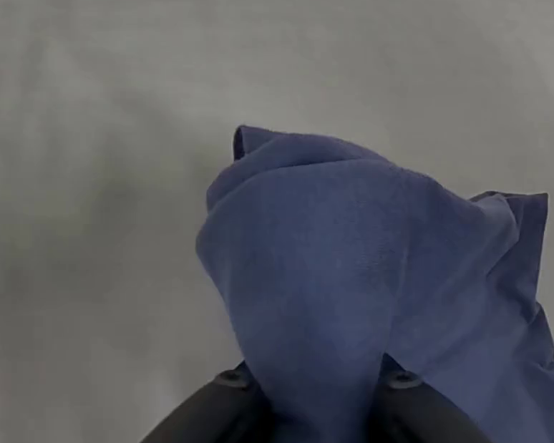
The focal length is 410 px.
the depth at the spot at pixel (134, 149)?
Maybe 0.214 meters.
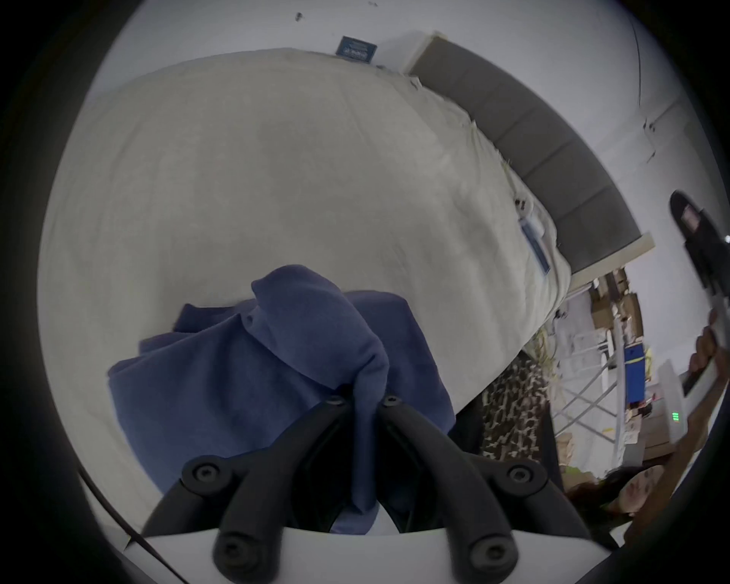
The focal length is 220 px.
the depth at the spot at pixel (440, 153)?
Maybe 0.371 meters.
